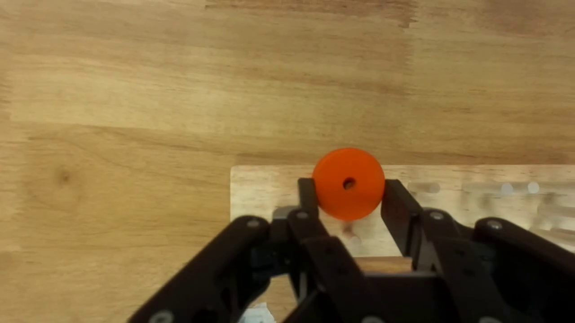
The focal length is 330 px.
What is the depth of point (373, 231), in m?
0.197
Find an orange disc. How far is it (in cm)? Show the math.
Pixel: (348, 176)
Edge pixels: (342, 148), (358, 219)
Size in the image = sqrt((358 - 342)**2 + (219 - 148)**2) = 73 px
Physical size ~ 3.5 cm
Distance from the camera = focal length * physical size / size in the image = 330 * 3.5 / 73 = 15.8 cm
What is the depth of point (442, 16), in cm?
21.5
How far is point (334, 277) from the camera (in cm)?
8.6
